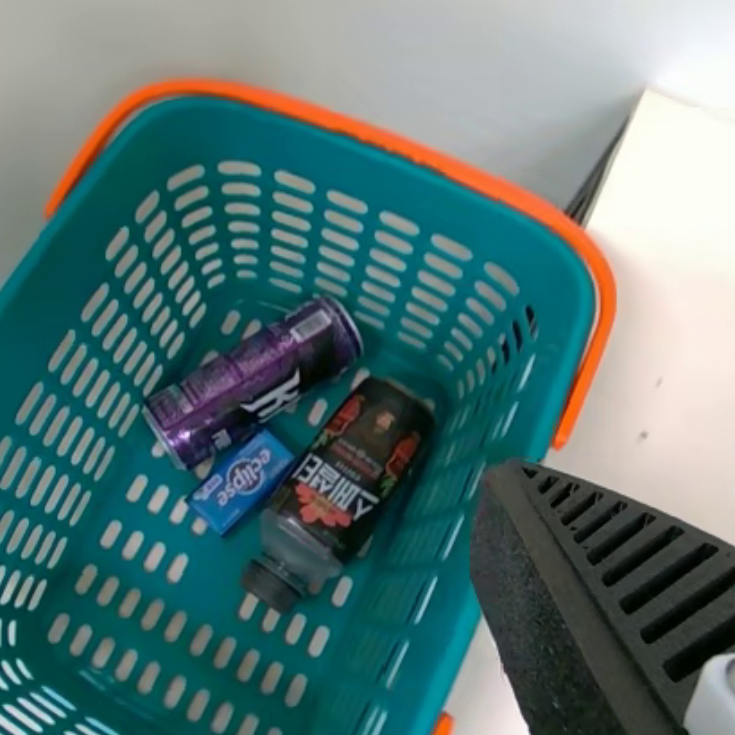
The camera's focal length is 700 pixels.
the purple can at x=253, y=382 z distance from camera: 465 mm
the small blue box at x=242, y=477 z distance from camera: 480 mm
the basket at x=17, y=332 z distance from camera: 340 mm
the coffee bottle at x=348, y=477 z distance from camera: 435 mm
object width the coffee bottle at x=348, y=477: 61 mm
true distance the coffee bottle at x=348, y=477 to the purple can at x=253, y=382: 90 mm
